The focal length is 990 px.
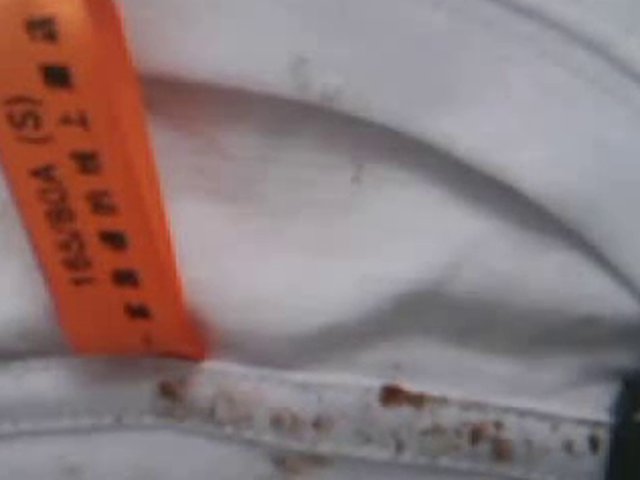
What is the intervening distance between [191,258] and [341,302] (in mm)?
17

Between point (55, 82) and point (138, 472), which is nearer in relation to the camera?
point (55, 82)

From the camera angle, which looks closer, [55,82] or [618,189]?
[55,82]

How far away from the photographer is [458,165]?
10.9 centimetres

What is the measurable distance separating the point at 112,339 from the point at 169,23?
0.03 meters

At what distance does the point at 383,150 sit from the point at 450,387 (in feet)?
0.10

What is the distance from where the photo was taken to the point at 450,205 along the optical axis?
11.0 centimetres

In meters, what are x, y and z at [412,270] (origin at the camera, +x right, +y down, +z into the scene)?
(0.010, 0.003, 0.111)

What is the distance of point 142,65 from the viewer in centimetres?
10.0

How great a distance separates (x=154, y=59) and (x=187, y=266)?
23 mm

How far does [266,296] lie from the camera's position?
0.11m

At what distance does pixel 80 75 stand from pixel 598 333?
0.07 m

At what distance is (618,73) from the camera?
0.355 ft

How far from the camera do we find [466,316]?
11.5cm

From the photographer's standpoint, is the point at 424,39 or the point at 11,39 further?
the point at 424,39

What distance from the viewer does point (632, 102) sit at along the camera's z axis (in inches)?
4.30

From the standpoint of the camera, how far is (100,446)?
11.6 cm

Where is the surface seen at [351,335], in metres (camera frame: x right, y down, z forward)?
(0.003, 0.011, 0.113)

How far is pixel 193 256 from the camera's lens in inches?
4.22

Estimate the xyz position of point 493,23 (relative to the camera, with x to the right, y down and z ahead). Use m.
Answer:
(0.018, -0.022, 0.104)

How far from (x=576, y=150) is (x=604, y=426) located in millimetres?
34
